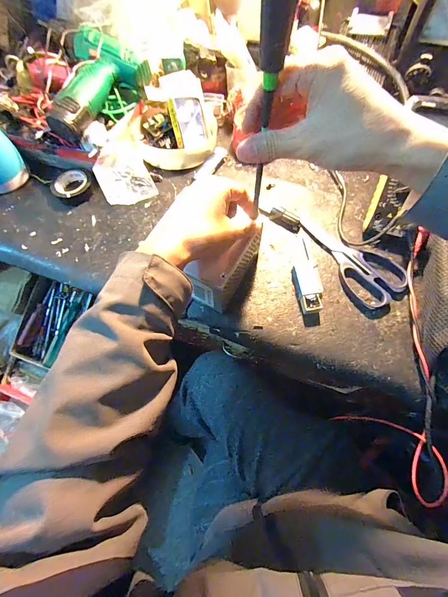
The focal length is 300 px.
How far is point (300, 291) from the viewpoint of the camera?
38.7 centimetres

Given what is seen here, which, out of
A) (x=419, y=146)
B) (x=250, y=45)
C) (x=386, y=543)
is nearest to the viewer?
(x=419, y=146)

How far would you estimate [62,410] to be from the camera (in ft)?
0.644

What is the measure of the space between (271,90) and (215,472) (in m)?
0.610

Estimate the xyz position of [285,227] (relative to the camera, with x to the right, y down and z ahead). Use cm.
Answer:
(9.1, -10.5, 44.3)

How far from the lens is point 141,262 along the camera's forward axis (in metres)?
0.245

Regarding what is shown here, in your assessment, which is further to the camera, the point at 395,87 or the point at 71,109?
the point at 395,87

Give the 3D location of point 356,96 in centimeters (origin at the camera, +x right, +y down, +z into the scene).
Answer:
(9.0, -13.7, 20.3)

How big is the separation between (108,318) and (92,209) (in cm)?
32.3

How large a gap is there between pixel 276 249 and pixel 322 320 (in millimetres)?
120

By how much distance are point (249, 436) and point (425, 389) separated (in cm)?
27.1

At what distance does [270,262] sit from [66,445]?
318 mm

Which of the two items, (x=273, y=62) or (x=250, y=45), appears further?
(x=250, y=45)

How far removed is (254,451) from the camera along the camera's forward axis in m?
0.487

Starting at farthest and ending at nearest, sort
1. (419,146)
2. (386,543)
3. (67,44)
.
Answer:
1. (67,44)
2. (386,543)
3. (419,146)

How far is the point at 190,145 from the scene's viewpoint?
0.481m

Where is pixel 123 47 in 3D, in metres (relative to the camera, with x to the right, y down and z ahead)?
(-0.155, -0.389, 0.464)

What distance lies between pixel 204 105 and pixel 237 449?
581 millimetres

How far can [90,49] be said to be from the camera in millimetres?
458

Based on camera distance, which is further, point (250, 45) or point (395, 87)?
point (250, 45)

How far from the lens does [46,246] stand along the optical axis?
451 mm

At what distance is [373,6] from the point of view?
537 millimetres

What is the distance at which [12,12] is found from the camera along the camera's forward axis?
533mm
